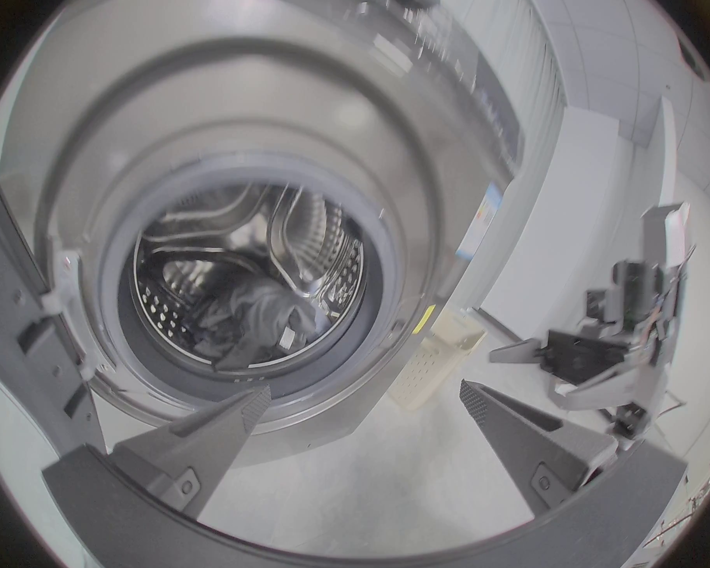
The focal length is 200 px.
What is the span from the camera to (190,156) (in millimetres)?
89

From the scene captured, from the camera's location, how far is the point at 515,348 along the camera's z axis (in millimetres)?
172

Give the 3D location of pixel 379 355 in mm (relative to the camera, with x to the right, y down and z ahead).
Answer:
(39, 117, 322)

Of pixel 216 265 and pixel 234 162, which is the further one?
pixel 216 265

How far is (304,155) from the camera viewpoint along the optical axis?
0.12 meters

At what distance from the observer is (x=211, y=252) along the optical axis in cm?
36.9

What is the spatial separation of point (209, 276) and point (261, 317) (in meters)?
0.23

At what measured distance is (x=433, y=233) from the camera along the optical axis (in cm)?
22.8

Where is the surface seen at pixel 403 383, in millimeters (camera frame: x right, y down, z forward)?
(176, 366, 686)

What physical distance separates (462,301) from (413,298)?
1806 millimetres

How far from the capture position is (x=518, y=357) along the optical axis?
0.555ft

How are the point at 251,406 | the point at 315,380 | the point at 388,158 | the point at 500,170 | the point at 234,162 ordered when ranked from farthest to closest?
the point at 315,380 → the point at 500,170 → the point at 388,158 → the point at 234,162 → the point at 251,406

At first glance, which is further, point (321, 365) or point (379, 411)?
point (379, 411)

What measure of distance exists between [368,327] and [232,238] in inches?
12.67

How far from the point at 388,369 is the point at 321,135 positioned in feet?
1.24

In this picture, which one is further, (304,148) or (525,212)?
(525,212)

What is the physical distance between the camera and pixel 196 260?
367 millimetres

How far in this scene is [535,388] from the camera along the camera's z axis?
3.681ft

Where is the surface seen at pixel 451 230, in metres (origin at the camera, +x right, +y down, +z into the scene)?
(0.123, -0.068, 0.238)

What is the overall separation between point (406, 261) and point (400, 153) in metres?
0.12

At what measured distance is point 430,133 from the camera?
0.15 meters

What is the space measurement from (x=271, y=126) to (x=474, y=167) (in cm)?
21.5

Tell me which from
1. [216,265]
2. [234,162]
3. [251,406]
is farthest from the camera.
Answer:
[216,265]
